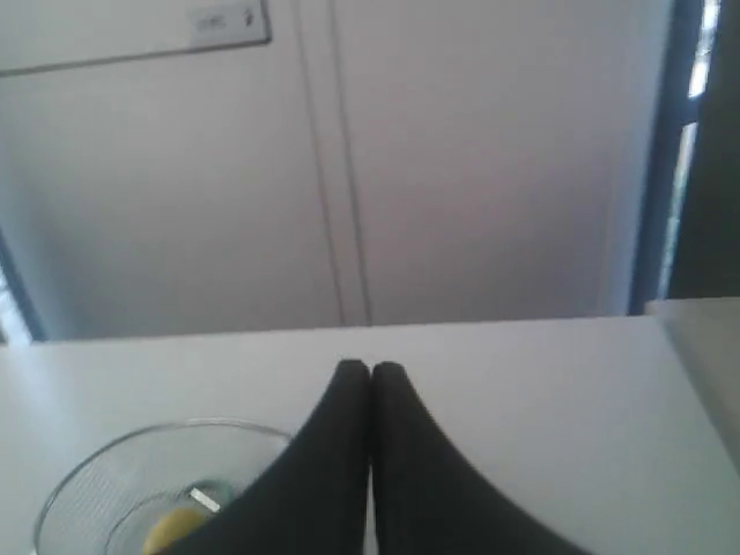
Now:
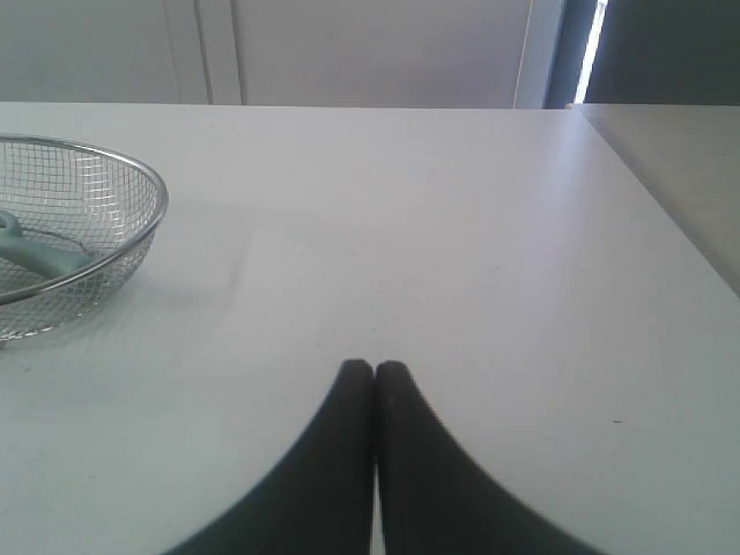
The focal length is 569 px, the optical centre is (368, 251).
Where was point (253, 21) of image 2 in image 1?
[376, 227]
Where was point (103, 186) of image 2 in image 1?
hidden
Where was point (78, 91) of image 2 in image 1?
[244, 292]
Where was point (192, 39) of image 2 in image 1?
[329, 246]
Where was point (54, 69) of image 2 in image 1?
[226, 279]
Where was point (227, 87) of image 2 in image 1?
[358, 277]
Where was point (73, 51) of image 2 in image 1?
[240, 264]
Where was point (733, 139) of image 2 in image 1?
out of view
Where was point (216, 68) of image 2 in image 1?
[349, 264]
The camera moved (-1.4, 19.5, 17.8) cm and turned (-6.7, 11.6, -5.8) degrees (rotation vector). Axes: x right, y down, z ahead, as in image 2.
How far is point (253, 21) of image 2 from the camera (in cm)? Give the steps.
In image 1: (376, 227)
Lens distortion: small
Without the rotation = (376, 227) rotated by (6.7, -11.6, 5.8) degrees = (265, 154)
Parallax in y = 154 - 21 = 133 px
Pixels from centre = 154 - 251 = -97 px
Depth = (focal length * move down - pixels from centre * move ahead) / parallax = (569 * 19.5 - (-97) * 17.8) / 133 = (11095.5 - (-1726.6)) / 133 = 12822.1 / 133 = 96.4 cm
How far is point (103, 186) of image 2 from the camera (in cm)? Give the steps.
In image 1: hidden, so can't triangulate
Estimated depth ≈ 45.7 cm
